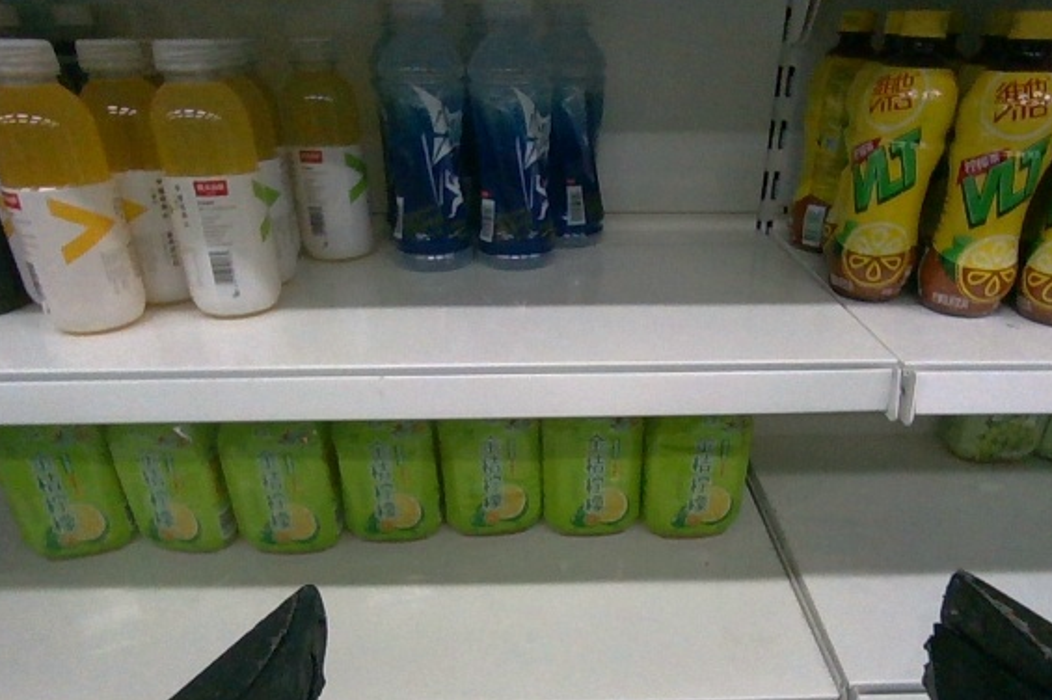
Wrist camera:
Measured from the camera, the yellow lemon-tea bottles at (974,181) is 530 mm away.
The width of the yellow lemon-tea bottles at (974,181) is 65 mm.
